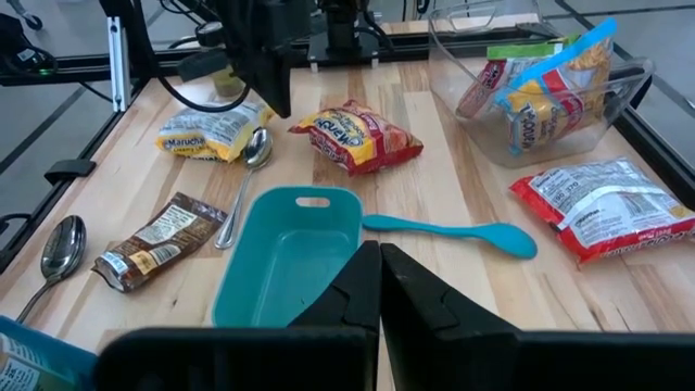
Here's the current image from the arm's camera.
Of point 269,156 and point 256,226, the one in front from the camera's view is point 256,226.
Of point 368,184 and point 40,154, the one in front from the camera's view is point 368,184.
Of point 637,280 and point 400,361, the one in front from the camera's view is point 400,361.
Point 167,131 lies at roughly 46.7 cm from the camera.
Measured in 3D, the distance from point 167,131 to point 256,226 is 23.6 cm.
